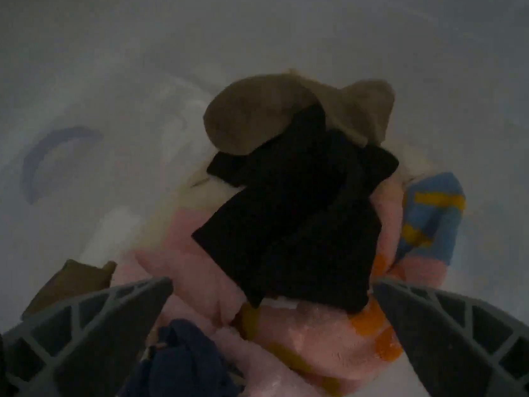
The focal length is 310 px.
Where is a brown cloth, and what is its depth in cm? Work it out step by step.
Position in the image: (254, 109)
Edge pixels: (203, 118), (393, 104)
Apparent size = sqrt((393 - 203)^2 + (118 - 104)^2) = 191 px
Real size: about 17.5 cm
Depth = focal length * real size / apparent size = 310 * 17.5 / 191 = 28.4 cm
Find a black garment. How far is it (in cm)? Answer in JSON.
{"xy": [296, 235], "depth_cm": 21.2}
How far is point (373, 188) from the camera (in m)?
0.254
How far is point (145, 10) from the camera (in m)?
0.553
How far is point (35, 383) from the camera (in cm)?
5.0
